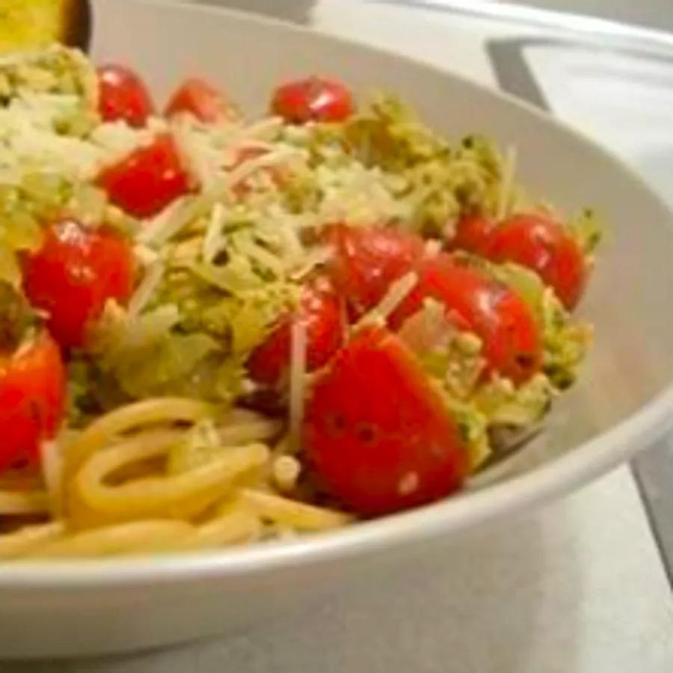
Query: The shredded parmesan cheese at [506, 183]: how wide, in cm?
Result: 0.2
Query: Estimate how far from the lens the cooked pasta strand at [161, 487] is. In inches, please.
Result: 17.0
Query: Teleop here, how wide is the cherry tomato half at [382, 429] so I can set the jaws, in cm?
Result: 2.2
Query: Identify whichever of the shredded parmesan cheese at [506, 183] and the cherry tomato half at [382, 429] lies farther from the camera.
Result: shredded parmesan cheese
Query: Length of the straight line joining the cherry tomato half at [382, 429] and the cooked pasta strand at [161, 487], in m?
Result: 0.035
